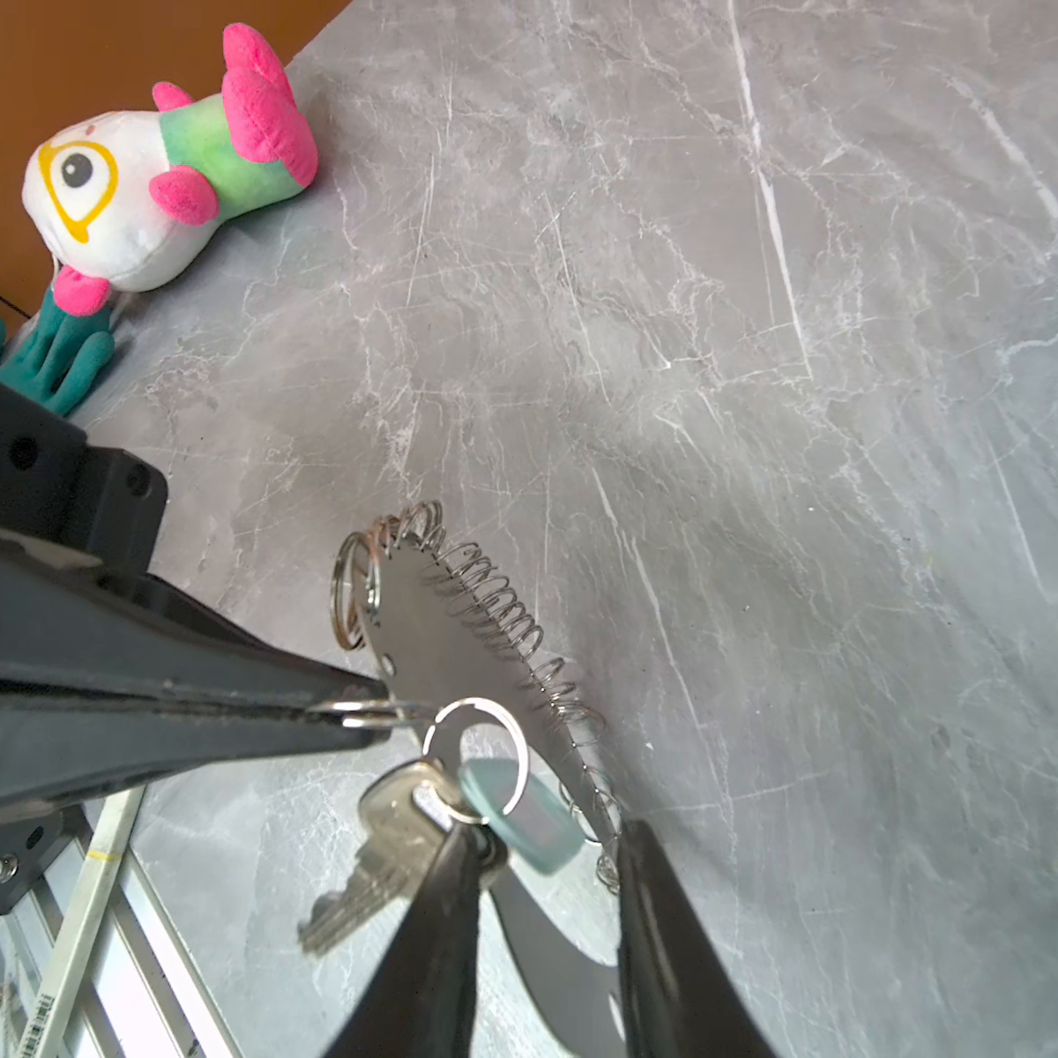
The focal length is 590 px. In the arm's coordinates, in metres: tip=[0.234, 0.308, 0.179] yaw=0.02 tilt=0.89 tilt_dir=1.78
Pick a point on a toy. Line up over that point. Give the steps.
Toy: pixel (136, 182)
Going straight down, the gripper lands at: (646, 818)
Offset right in the image: about -0.286 m
Offset up in the image: about 0.330 m
Image right, in the arm's axes = (cos(yaw), sin(yaw)) = (cos(0.02), sin(0.02)) = (1.000, 0.020)
Image up, in the arm's axes = (-sin(yaw), cos(yaw)) = (-0.020, 1.000)
Move = offset right * image right + offset up * image up = -0.286 * (1.000, 0.020) + 0.330 * (-0.020, 1.000) = (-0.293, 0.324) m
Goal = tip + move = (0.234, 0.308) + (-0.293, 0.324) = (-0.059, 0.632) m
Distance to move = sqrt((-0.293)^2 + 0.324^2) = 0.437 m
Lined up already (within 0.02 m)? 0.437 >= 0.02, so no
